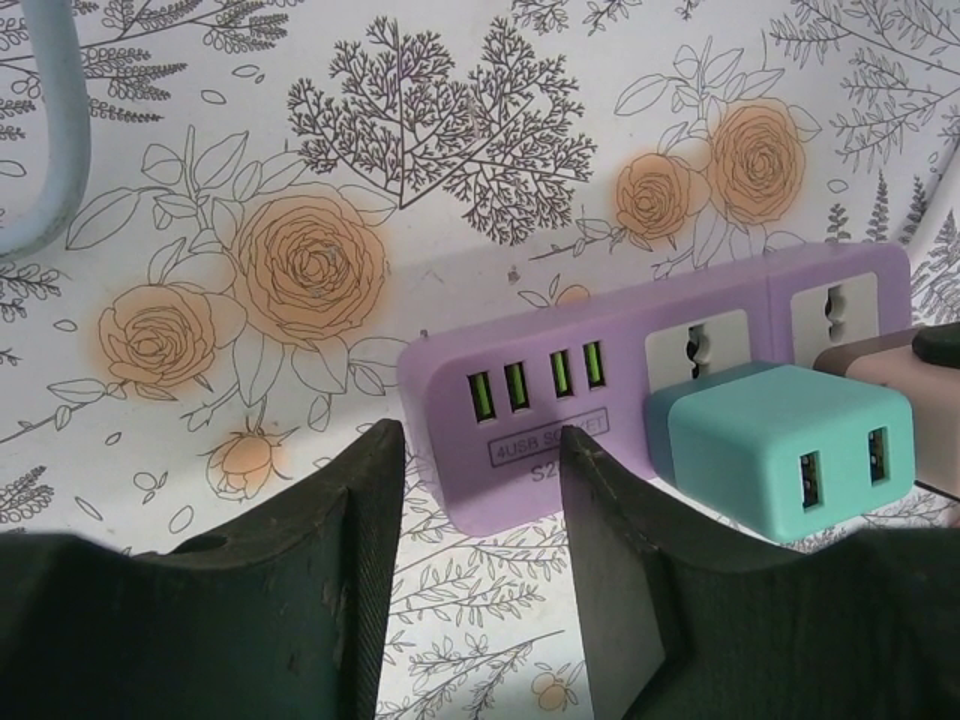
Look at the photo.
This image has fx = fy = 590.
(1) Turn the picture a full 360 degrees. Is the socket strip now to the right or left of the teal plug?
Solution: left
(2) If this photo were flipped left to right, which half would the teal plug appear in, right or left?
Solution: left
